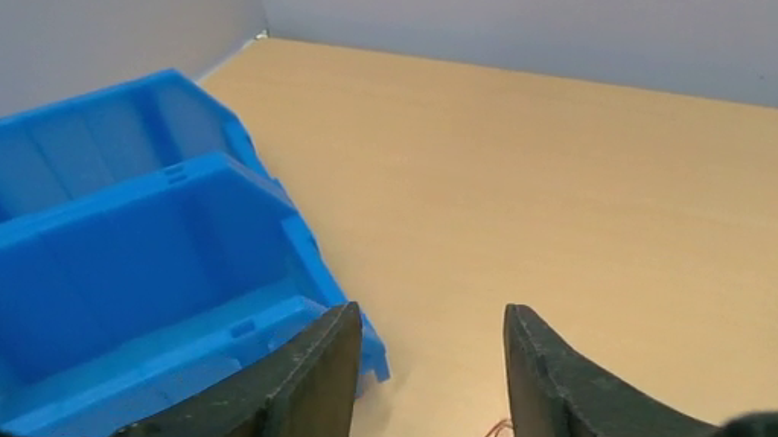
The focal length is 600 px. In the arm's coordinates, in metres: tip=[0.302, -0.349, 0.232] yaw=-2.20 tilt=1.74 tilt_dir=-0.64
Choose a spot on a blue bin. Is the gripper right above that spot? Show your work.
Blue bin: pixel (113, 302)
Going straight down, the gripper lands: below the picture
Offset right in the picture ≈ -0.231 m
Offset up in the picture ≈ 0.172 m
Picture right, in the arm's axes = (cos(yaw), sin(yaw)) = (cos(-2.20), sin(-2.20)) = (-0.589, -0.808)
Picture up, in the arm's axes = (-sin(yaw), cos(yaw)) = (0.808, -0.589)
Move = offset right × picture right + offset up × picture up = -0.231 × (-0.589, -0.808) + 0.172 × (0.808, -0.589) = (0.275, 0.085) m
Target = tip + move = (0.302, -0.349) + (0.275, 0.085) = (0.577, -0.264) m
Length of the move = √(0.275² + 0.085²) = 0.288 m
Lined up (within 0.02 m)? 0.288 ≥ 0.02, so no
